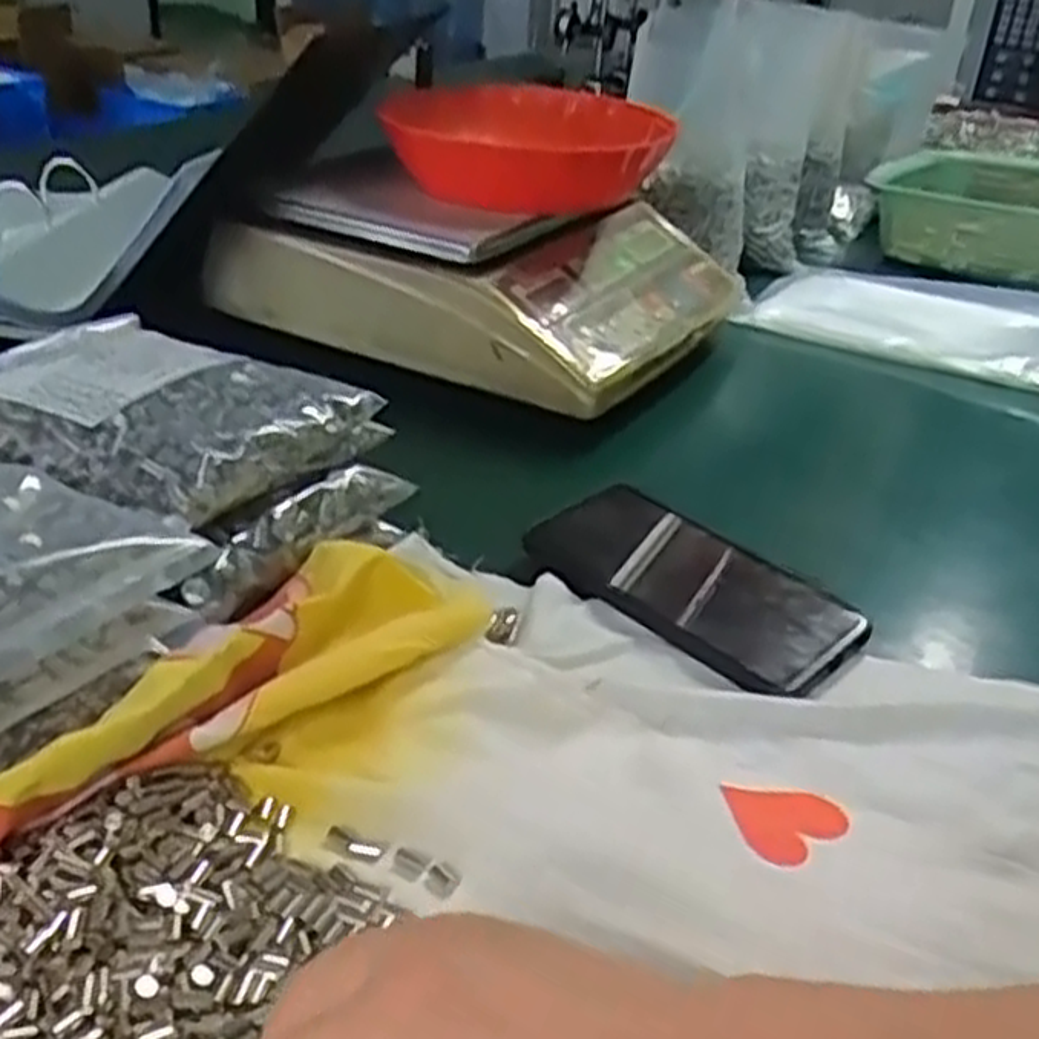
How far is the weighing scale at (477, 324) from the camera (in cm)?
82.4
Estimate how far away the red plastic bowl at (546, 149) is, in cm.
78.2
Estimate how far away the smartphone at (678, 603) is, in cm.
52.6
